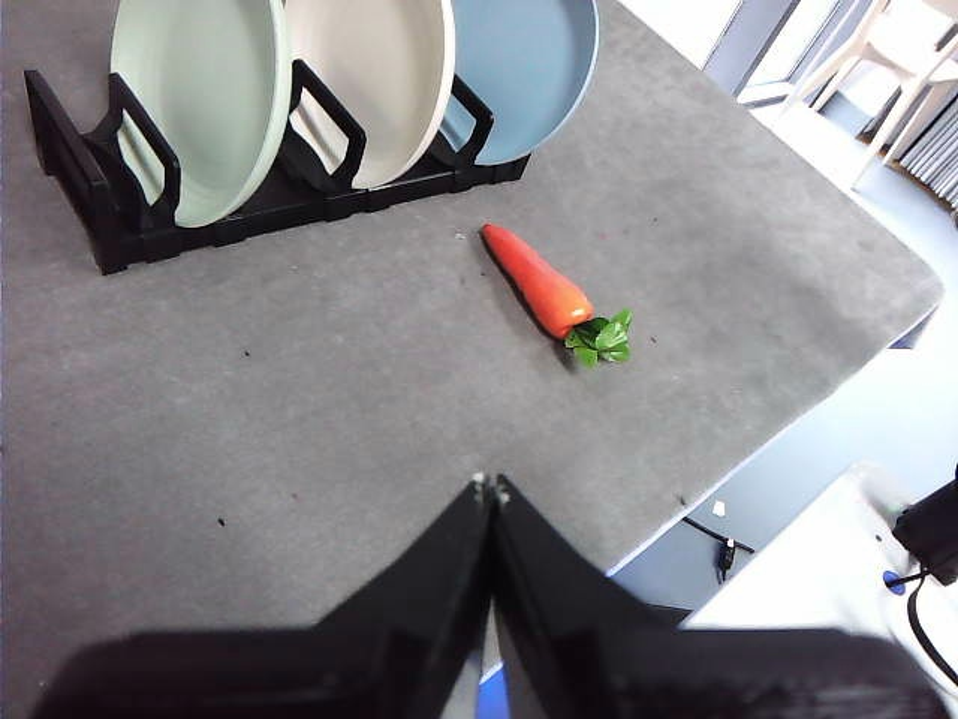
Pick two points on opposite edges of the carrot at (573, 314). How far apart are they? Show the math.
Real span ~ 13.5 cm
Edge pixels: (500, 266), (630, 352)
Span in the image = sqrt((630 - 500)**2 + (352 - 266)**2) = 156 px
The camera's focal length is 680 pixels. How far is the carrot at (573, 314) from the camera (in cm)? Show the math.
Depth = focal length * real span / span in the image = 680 * 13.5 / 156 = 58.8 cm
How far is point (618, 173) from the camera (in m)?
0.774
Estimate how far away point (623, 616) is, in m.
0.081
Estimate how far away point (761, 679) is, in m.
0.052
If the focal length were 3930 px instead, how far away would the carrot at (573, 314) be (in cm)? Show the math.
Depth = focal length * real span / span in the image = 3930 * 13.5 / 156 = 340.1 cm
